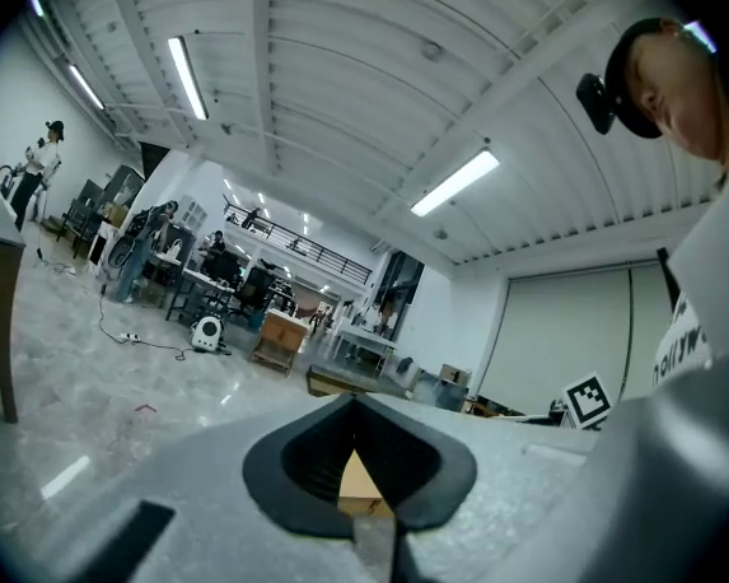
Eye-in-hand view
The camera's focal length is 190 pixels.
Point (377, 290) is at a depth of 5.52 metres.
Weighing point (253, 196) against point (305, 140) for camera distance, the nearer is point (305, 140).
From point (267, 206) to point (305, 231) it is 1.41 metres.
